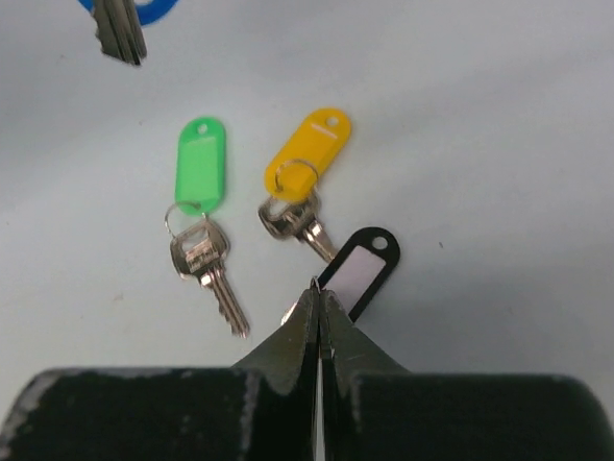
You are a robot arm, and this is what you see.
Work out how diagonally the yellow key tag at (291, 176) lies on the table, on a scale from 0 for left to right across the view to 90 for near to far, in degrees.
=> ~55 deg
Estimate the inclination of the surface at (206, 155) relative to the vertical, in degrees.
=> ~87 deg
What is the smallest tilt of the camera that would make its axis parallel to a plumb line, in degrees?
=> ~20 deg
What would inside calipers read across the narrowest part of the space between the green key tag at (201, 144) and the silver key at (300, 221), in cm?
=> ~1.7 centimetres
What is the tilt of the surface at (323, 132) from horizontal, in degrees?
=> ~6 deg
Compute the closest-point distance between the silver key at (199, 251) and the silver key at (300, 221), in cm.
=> ~1.6 centimetres
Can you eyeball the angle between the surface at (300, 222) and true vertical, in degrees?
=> ~89 deg
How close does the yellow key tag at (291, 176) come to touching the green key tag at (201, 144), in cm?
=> ~1.8 centimetres
